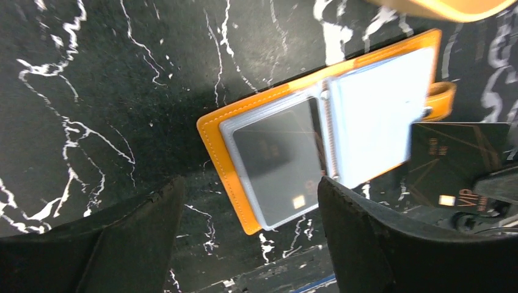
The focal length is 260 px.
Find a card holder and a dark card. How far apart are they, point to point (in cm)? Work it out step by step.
Card holder: at (275, 143), depth ≈ 16.1 cm
Dark card: at (455, 149), depth ≈ 18.1 cm
Gap across the image ≈ 12.7 cm
Depth gap = 18.1 − 16.1 = 2.0 cm
Straight-line distance = √(gap across the image² + depth gap²) = √(12.7² + 2.0²) = 12.9 cm
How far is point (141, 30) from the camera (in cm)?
12.1
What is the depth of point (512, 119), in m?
0.239
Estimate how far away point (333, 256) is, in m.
0.124
